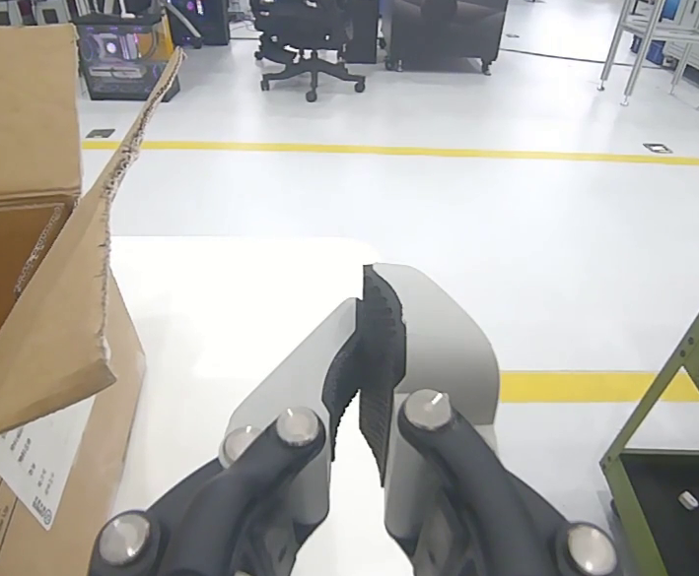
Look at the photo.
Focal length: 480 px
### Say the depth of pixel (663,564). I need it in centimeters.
68.0 cm

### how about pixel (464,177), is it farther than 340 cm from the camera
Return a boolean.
false

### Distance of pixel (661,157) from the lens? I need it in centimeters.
234.3 cm

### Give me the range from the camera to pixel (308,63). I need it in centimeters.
294.7 cm

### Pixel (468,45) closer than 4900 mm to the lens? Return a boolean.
true

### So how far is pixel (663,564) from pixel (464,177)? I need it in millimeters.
1687 mm

